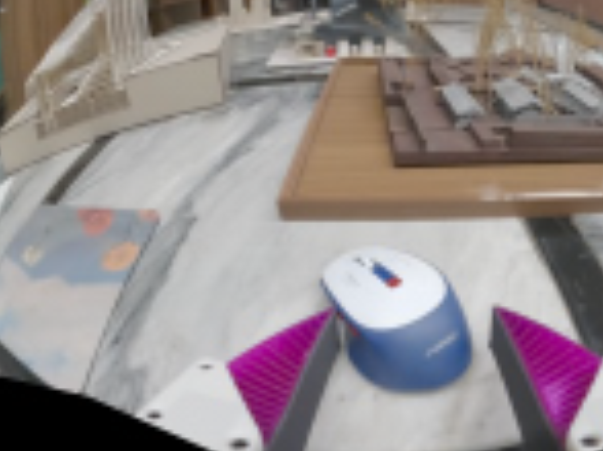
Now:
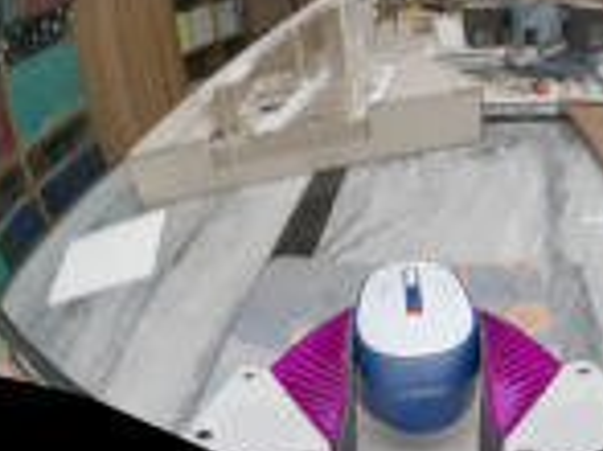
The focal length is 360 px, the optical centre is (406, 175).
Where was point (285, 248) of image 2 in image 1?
[50, 197]
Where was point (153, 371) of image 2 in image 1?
out of view
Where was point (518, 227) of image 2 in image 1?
[179, 180]
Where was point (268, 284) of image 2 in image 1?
[31, 220]
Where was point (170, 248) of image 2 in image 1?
[6, 202]
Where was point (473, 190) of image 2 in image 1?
[177, 148]
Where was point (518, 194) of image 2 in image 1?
[207, 150]
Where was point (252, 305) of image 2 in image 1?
[20, 234]
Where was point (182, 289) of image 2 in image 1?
[2, 226]
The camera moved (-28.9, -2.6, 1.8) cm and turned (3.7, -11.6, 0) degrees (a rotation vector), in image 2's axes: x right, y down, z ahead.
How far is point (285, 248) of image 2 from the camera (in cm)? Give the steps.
In image 1: (50, 197)
Lens distortion: too large to triangulate
Estimated depth ≈ 35.3 cm
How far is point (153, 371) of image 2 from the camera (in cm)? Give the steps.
In image 1: out of view, so can't triangulate
Estimated depth ≈ 20.8 cm
